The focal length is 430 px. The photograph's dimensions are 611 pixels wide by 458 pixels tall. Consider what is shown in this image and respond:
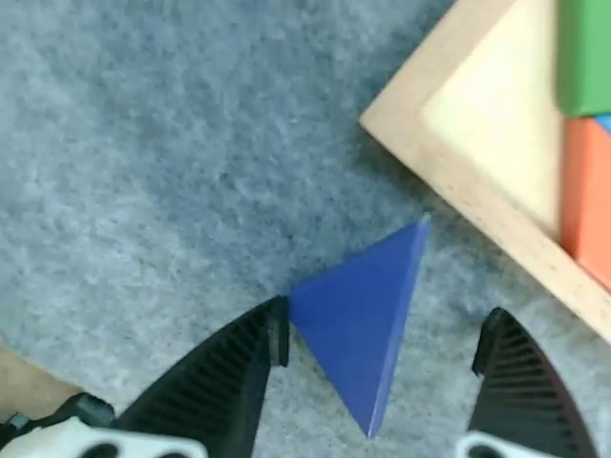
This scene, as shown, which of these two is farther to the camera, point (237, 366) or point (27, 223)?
point (27, 223)

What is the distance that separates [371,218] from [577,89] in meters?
0.055

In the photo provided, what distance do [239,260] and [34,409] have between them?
3.78 inches

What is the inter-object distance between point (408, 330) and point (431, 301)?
1.1 centimetres

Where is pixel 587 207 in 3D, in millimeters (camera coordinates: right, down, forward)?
(64, -5, 102)

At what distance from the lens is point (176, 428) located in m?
0.079

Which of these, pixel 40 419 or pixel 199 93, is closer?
pixel 199 93

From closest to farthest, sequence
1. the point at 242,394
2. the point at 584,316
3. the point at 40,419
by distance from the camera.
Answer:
the point at 242,394, the point at 584,316, the point at 40,419

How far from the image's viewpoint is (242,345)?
102mm

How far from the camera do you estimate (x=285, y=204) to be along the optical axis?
0.116m

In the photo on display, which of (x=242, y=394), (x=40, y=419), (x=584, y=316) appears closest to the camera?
(x=242, y=394)

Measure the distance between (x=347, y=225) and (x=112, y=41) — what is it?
0.076 meters

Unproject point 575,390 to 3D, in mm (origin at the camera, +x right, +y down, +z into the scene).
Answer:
(76, 47, 126)

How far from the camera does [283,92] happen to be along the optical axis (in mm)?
108

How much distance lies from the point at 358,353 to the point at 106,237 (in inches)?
3.01

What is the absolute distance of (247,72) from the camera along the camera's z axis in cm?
10.8

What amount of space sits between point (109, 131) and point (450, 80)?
0.088 meters

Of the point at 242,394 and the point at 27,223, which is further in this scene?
the point at 27,223

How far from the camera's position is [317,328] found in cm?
11.7

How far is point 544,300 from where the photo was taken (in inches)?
4.69

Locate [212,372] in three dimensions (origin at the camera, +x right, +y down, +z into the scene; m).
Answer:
(-0.022, 0.031, 0.093)

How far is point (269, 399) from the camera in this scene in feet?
0.441

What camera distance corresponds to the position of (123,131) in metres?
0.114
